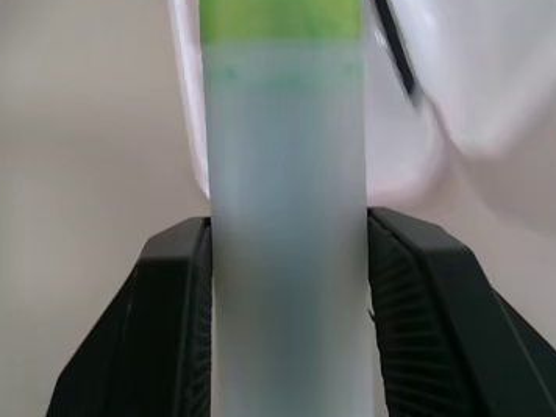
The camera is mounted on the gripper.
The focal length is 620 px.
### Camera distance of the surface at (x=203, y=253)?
85 millimeters

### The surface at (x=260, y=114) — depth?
90 millimeters

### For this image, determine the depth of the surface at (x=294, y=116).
90 millimeters

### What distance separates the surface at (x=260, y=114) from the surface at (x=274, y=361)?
37 millimeters

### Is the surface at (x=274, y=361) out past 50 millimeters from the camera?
yes

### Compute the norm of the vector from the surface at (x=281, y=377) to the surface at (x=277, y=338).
6 millimeters

